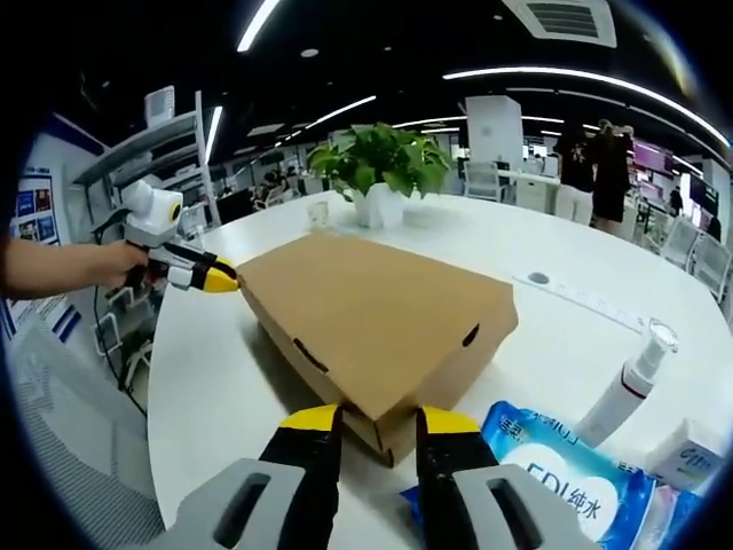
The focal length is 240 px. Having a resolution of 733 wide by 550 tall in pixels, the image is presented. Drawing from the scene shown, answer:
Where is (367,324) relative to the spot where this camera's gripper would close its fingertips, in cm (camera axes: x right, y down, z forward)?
(-1.8, -3.6, 2.3)

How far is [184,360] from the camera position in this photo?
266 millimetres

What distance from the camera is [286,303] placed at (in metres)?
0.186

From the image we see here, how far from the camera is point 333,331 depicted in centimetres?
14.9

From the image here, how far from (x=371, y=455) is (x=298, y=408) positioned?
8.5 centimetres

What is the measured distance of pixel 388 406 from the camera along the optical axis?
0.100 metres

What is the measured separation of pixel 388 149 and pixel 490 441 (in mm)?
604

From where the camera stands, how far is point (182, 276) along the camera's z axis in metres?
0.214

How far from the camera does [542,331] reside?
9.89 inches

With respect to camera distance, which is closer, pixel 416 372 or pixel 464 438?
pixel 464 438

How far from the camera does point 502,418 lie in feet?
0.444

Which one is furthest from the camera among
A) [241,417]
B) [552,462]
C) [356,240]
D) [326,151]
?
[326,151]

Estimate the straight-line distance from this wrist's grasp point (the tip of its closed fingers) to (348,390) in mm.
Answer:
32

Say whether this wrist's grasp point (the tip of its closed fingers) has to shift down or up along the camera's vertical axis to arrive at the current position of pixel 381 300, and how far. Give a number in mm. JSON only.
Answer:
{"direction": "up", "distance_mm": 51}

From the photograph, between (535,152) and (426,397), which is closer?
(426,397)

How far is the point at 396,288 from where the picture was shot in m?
0.183

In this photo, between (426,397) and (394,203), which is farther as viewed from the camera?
(394,203)

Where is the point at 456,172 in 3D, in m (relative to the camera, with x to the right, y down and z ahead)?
(1.637, -2.534, 4.406)

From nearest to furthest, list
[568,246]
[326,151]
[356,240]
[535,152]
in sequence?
[356,240] → [568,246] → [326,151] → [535,152]

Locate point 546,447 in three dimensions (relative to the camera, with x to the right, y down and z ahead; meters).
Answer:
(0.114, 0.103, 0.109)

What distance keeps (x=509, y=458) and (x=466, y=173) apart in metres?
3.423

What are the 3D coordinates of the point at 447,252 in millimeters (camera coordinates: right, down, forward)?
(141, -85, 474)

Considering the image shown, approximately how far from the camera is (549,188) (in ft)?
7.205

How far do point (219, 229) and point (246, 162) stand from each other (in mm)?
5584

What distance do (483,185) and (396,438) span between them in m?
3.355

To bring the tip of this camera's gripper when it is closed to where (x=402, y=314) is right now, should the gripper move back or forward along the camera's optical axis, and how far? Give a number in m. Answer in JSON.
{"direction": "forward", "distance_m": 0.028}

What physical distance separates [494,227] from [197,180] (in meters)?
2.585
